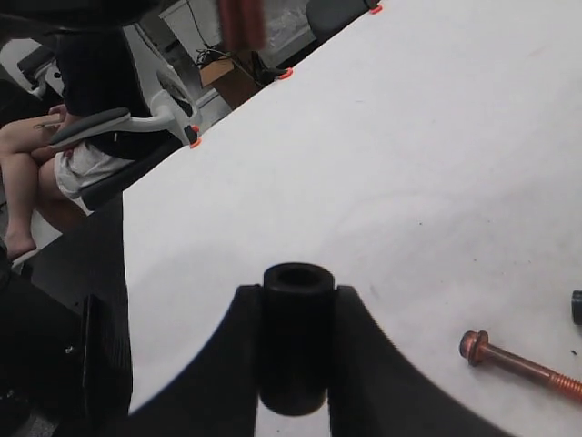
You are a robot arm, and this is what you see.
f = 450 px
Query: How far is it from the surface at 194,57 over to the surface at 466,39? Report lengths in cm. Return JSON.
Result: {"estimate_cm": 225.2}
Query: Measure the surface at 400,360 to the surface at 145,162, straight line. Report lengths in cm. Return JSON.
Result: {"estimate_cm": 171.5}
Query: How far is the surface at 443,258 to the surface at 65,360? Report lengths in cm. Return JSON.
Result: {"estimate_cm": 35.7}
